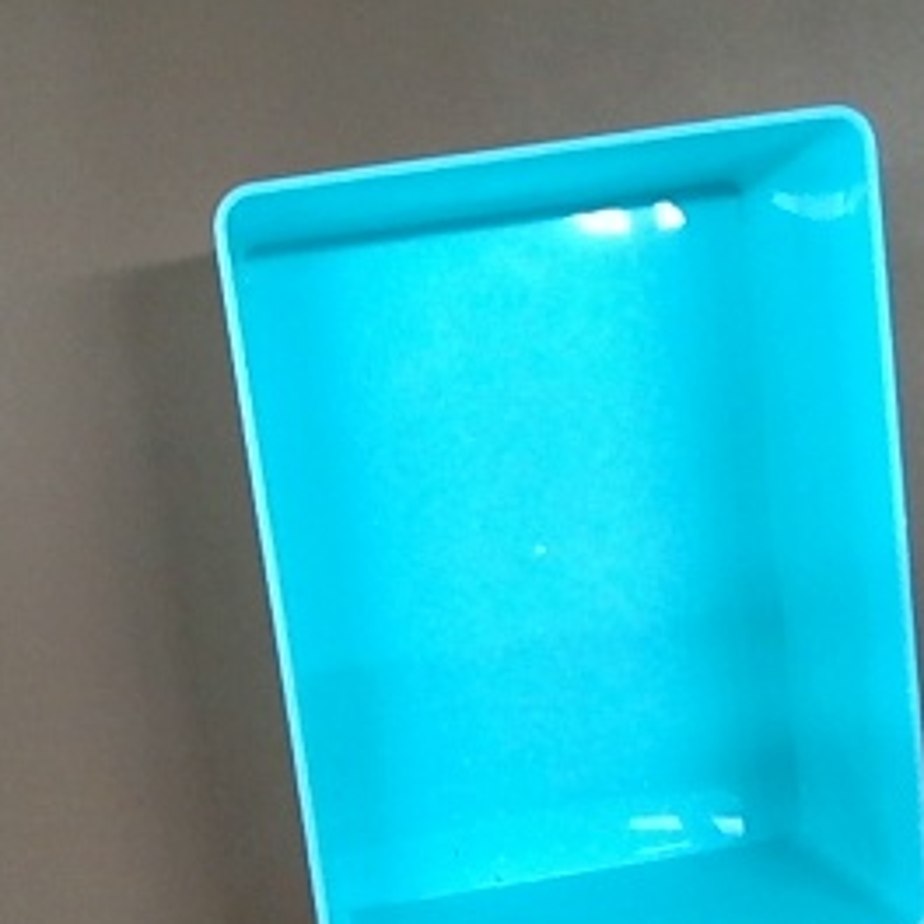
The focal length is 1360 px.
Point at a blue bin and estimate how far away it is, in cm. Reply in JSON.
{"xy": [568, 397], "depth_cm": 59.0}
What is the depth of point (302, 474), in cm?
58.5
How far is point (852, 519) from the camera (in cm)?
53.3
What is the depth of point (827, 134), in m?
0.50
